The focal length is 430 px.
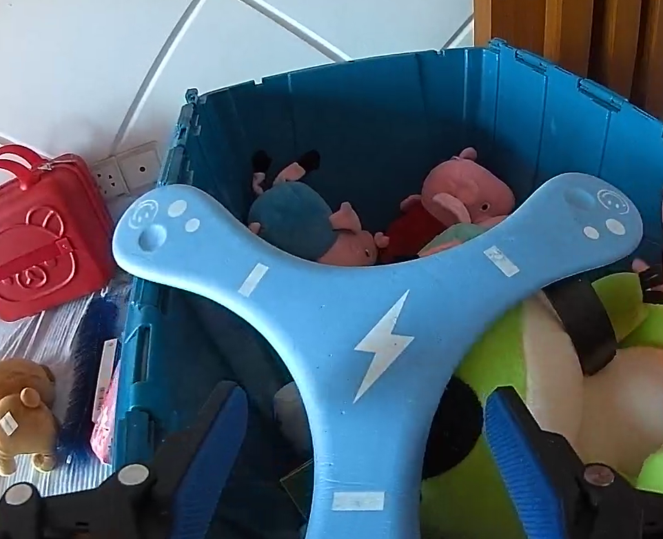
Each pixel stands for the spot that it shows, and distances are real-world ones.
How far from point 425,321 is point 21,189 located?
2.136ft

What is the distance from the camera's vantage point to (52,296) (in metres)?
0.611

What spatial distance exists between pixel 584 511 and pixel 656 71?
3.130ft

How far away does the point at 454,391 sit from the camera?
13.0 centimetres

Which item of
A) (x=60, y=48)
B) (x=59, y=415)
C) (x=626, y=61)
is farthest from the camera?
(x=626, y=61)

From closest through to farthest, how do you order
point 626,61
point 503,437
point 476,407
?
point 503,437 → point 476,407 → point 626,61

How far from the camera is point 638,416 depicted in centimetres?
12.7

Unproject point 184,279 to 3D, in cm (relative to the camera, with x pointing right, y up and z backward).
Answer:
(-6.2, -0.4, -17.0)

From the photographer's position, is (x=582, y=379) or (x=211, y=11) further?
(x=211, y=11)

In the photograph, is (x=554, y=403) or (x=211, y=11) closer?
(x=554, y=403)

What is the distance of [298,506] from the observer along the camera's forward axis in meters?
0.235

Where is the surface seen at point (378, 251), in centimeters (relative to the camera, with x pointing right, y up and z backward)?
(6.1, 2.3, -55.8)

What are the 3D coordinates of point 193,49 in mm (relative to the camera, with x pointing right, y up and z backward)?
(-229, 356, -595)

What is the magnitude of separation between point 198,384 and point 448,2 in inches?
29.15

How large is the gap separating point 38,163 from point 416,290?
67.1cm

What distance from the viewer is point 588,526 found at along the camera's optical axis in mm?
58

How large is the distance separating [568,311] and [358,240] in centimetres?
39.3

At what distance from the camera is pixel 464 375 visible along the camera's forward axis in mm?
132

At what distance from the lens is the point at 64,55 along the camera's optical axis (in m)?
0.530

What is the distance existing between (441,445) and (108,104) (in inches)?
28.48

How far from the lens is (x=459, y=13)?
643mm

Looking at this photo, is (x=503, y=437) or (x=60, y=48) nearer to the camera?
(x=503, y=437)

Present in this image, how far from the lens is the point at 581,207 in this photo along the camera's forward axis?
0.158 metres
